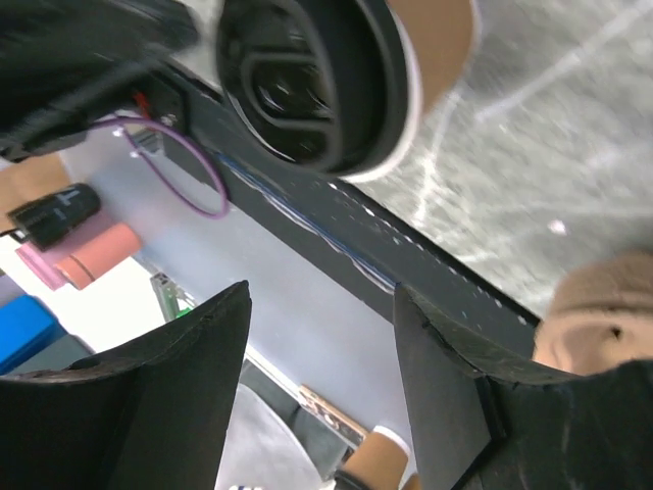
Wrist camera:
Of the lid at (305,83) and the spot at pixel (180,294), the camera is closer to the lid at (305,83).
Of the spot at pixel (374,184) and the spot at pixel (525,94), the camera is closer to the spot at pixel (525,94).
Of the spot at pixel (141,124) and the spot at pixel (56,229), the camera is closer to the spot at pixel (141,124).
Of the spot at pixel (71,29) and the spot at pixel (61,412), the camera is closer to the spot at pixel (61,412).
